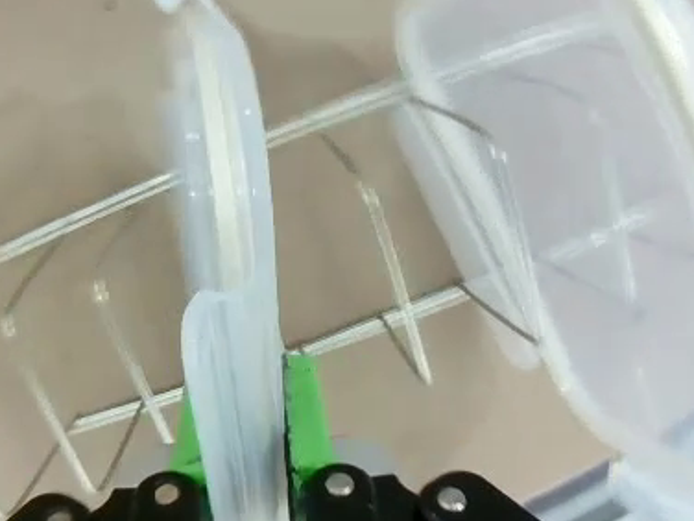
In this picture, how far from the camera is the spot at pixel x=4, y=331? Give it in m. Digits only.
0.269
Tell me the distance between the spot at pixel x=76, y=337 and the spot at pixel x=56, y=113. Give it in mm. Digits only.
97
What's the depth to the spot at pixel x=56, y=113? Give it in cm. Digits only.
25.5
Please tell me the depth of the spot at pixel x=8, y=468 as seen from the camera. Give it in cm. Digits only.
28.1
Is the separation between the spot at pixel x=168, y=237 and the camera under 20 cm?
No.
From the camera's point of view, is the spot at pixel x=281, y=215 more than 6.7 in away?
Yes.
